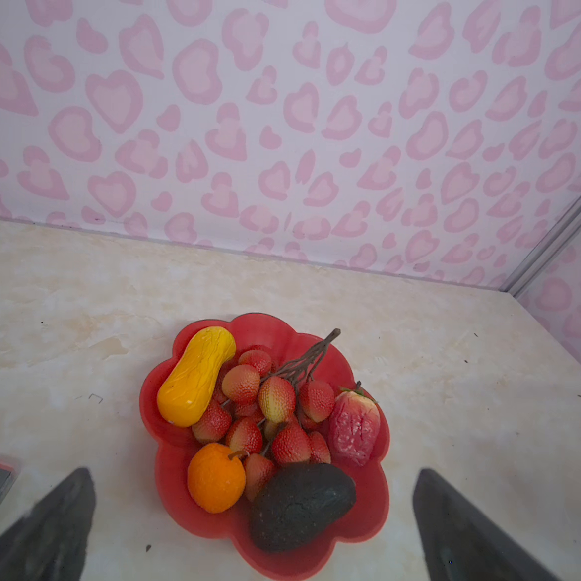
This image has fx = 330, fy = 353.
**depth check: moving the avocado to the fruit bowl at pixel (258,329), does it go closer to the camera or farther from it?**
farther

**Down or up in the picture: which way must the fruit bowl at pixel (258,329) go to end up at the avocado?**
down

